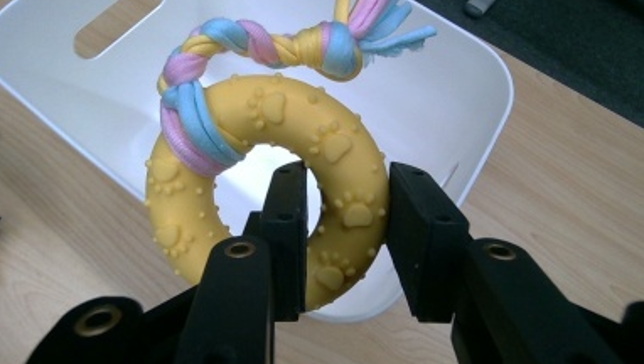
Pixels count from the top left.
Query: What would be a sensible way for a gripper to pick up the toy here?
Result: Close the jaws firmly on one side of the ring's thick band, with one jaw through the hole.
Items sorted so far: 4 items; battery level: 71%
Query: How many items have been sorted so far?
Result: So far, 4 items have been sorted.
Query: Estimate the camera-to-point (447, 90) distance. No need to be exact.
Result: 25 cm
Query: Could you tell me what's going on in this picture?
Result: A black two-jawed gripper is positioned around one side of a yellow ring toy with a pastel rope attached, above a white plastic bin on a wood-look surface.
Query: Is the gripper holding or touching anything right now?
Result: Yes, it appears to have the side of a yellow ring between its jaws.
